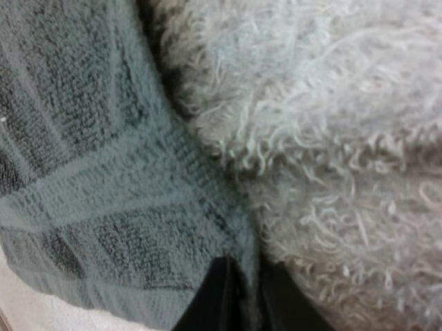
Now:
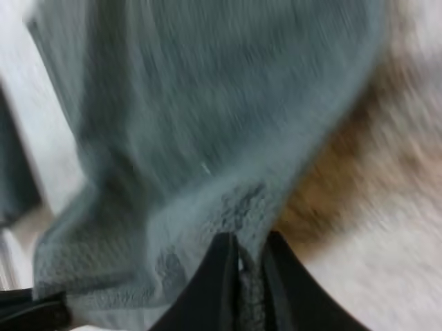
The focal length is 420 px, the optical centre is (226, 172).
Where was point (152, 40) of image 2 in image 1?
out of view
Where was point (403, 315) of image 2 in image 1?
out of view
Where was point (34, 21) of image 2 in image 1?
out of view
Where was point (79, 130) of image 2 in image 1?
out of view
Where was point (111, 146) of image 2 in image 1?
out of view
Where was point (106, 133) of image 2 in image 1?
out of view
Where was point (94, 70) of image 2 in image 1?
out of view
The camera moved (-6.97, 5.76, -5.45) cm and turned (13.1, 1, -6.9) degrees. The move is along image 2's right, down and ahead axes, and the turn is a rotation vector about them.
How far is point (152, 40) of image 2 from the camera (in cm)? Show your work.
In image 1: out of view, so can't triangulate
Depth ≈ 25.1 cm
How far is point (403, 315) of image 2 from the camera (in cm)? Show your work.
In image 1: out of view, so can't triangulate
Depth ≈ 18.9 cm
